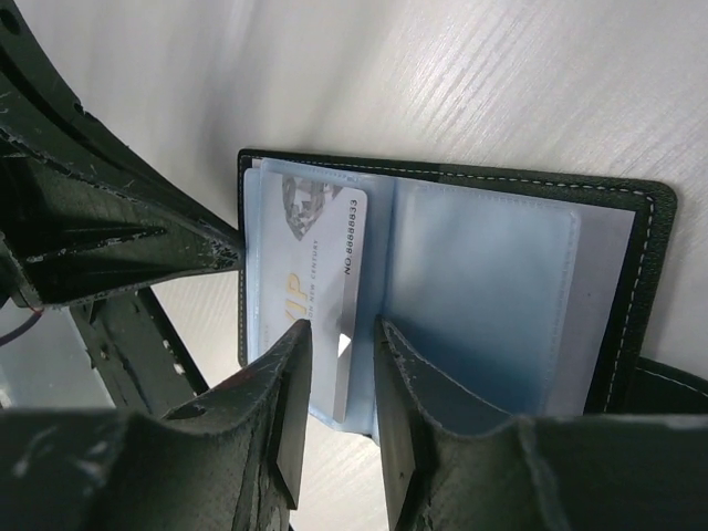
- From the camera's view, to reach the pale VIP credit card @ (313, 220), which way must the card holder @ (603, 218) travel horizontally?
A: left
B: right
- A
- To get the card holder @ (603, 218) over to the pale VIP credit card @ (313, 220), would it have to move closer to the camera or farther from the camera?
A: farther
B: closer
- A
